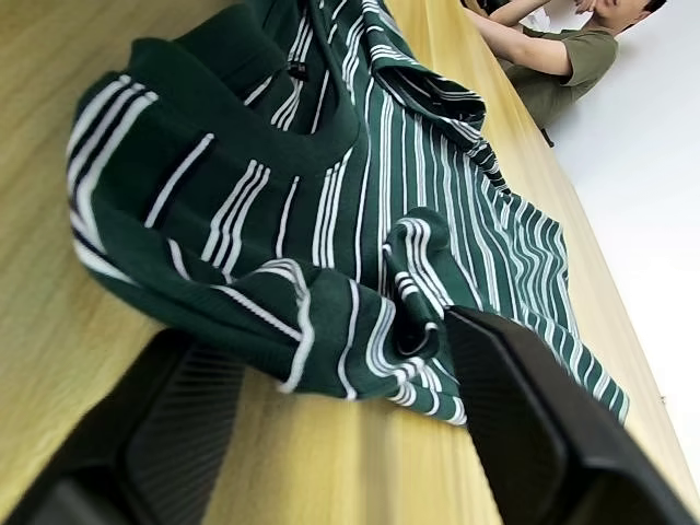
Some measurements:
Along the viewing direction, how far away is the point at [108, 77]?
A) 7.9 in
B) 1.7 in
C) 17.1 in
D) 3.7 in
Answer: D
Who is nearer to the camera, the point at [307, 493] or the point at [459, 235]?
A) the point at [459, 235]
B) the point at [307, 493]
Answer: B
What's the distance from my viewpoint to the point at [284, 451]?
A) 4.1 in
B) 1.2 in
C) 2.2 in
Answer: A
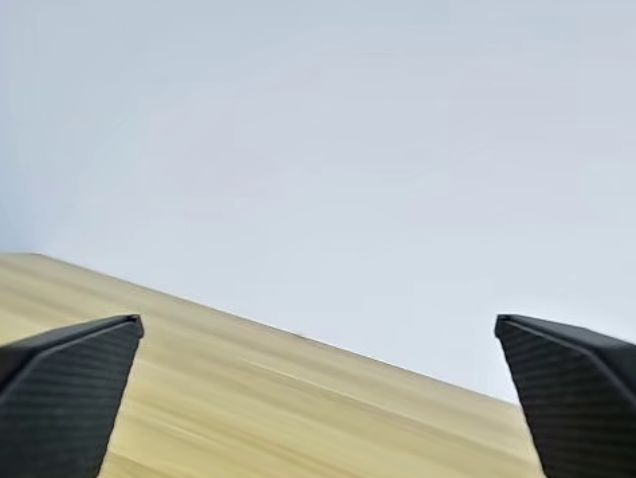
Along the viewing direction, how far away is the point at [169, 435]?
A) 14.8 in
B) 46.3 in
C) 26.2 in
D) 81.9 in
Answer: A
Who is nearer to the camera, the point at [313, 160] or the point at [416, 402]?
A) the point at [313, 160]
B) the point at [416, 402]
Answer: B
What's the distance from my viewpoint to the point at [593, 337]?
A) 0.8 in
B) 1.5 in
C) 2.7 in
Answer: C
